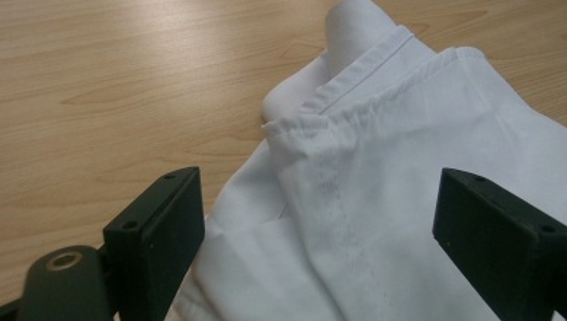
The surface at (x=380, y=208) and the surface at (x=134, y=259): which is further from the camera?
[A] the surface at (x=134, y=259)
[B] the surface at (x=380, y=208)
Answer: [B]
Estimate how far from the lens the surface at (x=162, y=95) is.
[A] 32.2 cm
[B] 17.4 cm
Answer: [B]
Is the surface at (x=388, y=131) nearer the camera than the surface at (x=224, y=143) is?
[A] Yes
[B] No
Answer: [A]
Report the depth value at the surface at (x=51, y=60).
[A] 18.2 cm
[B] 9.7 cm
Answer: [A]
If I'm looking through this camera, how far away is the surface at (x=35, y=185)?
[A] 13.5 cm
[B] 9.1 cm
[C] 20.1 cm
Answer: [A]
